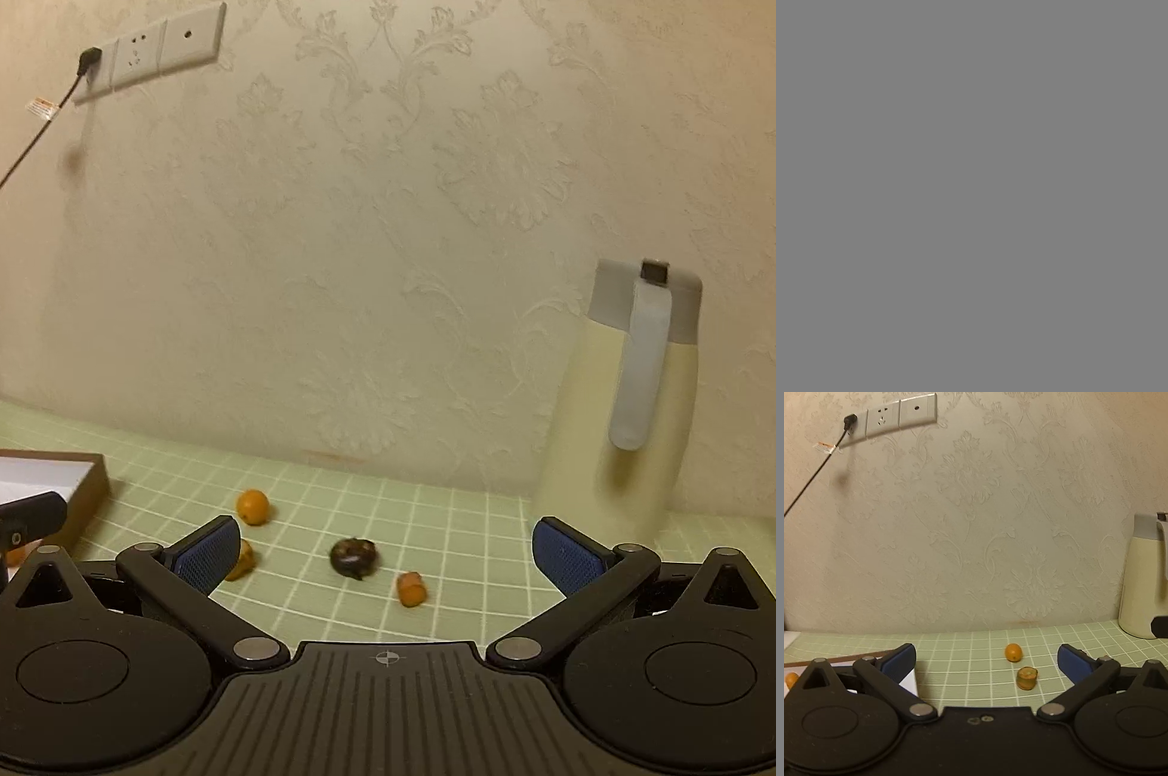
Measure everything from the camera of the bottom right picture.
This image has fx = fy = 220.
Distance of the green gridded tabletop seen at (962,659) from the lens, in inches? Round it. 16 in.
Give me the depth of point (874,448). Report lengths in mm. 416 mm.
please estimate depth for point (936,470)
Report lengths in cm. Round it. 43 cm.
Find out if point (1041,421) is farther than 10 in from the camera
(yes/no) Yes.
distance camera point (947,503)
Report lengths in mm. 452 mm.
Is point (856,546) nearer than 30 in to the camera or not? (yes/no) Yes.
